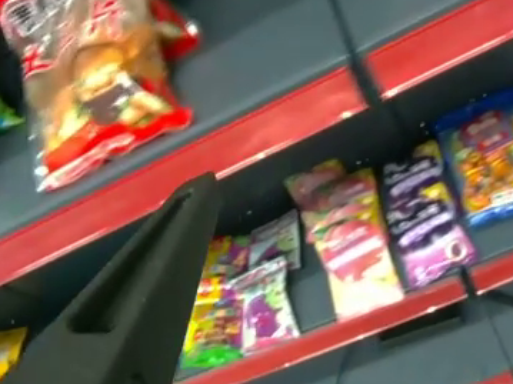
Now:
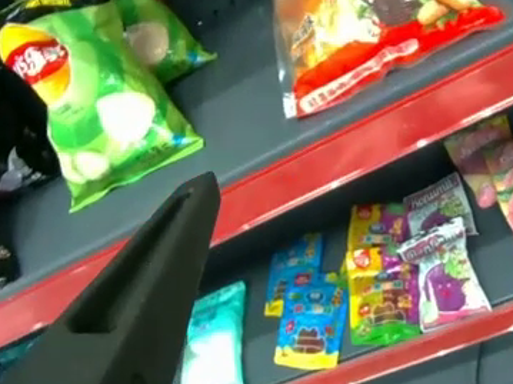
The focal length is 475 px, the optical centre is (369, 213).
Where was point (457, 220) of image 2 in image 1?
[282, 255]
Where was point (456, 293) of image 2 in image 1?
[271, 321]
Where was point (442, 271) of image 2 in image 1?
[262, 301]
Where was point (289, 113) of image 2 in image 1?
[40, 186]
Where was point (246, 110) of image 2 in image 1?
[21, 177]
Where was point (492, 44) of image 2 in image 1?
[173, 144]
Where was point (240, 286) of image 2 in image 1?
hidden
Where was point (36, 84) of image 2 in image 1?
out of view
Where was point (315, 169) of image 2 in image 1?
[50, 236]
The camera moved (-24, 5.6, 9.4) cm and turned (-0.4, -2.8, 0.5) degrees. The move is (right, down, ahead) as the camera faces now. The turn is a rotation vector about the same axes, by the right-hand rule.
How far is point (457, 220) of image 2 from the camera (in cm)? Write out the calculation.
Same point in image 1: (282, 255)
Lens distortion: small
Corrected for the turn = (282, 255) rotated by (0.4, 2.8, -0.5) degrees = (306, 252)
Disparity in x = 306 - 457 = -151 px
Pixels from centre = 306 - 369 = -63 px
Depth = (focal length * move right - pixels from centre * move ahead) / disparity = (475 * (-24) - (-63) * 9.4) / (-151) = (-11400 - (-592.2)) / (-151) = -10807.8 / (-151) = 71.6 cm
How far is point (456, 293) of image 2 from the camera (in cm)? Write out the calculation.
Same point in image 1: (271, 321)
Lens distortion: small
Corrected for the turn = (271, 321) rotated by (0.4, 2.8, -0.5) degrees = (296, 317)
Disparity in x = 296 - 456 = -160 px
Pixels from centre = 296 - 369 = -73 px
Depth = (focal length * move right - pixels from centre * move ahead) / disparity = (475 * (-24) - (-73) * 9.4) / (-160) = (-11400 - (-686.2)) / (-160) = -10713.8 / (-160) = 67.0 cm
